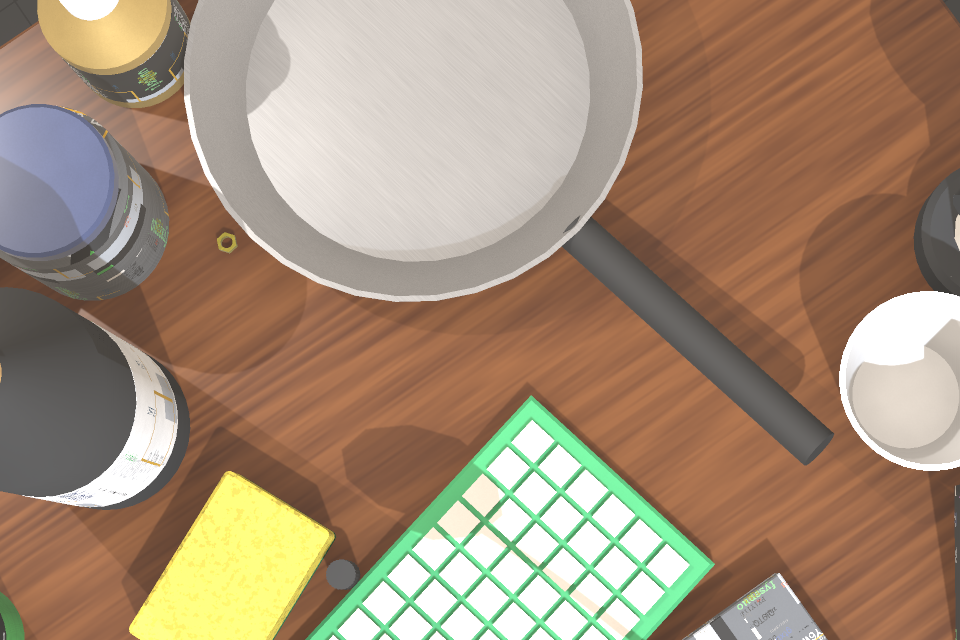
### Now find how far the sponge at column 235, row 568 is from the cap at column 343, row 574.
5.6 cm

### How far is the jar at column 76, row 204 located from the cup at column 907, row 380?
44.1 cm

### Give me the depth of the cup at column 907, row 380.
121.4 cm

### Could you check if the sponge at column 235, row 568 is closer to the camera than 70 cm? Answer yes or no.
no

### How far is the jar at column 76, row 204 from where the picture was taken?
110.1 cm

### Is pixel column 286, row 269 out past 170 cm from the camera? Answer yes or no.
no

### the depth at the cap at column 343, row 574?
118.9 cm

